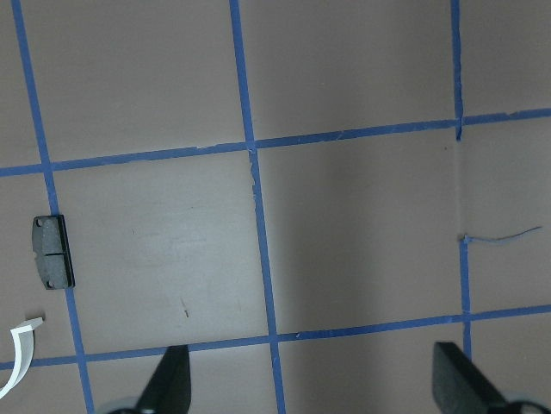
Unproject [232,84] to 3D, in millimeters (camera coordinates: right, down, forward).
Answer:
(-51, -141, 451)

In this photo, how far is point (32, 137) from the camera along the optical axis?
45.7cm

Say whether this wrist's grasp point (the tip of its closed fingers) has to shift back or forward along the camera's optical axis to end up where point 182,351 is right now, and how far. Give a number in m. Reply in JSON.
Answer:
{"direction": "back", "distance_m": 0.020}

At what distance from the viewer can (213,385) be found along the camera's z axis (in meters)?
0.503

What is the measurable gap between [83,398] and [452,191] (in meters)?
0.522

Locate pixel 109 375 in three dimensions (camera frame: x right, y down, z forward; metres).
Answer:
(-0.211, 0.209, 0.500)

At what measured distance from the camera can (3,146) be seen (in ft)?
1.504

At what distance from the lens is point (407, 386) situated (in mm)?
506

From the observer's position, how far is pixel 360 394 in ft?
1.664

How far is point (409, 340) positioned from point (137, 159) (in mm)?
396

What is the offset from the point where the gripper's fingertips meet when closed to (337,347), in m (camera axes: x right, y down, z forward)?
(0.063, 0.115, 0.338)

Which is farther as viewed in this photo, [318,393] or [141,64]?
[318,393]

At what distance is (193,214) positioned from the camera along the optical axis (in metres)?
0.472

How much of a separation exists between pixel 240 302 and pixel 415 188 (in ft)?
0.820

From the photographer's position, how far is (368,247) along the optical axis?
0.480 meters

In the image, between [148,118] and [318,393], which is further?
[318,393]

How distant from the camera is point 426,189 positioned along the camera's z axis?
1.544ft

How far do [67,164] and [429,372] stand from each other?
50.7cm

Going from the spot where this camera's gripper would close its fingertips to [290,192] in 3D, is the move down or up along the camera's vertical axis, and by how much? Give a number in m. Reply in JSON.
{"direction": "up", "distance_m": 0.076}

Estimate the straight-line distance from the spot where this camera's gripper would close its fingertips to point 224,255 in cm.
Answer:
32.8

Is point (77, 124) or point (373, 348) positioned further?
point (373, 348)

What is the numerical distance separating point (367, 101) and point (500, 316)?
0.313 m

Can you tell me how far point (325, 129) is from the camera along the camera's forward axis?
460mm

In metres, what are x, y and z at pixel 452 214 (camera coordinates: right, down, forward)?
(0.208, 0.007, 0.475)

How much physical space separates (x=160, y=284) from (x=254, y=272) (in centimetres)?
11.5
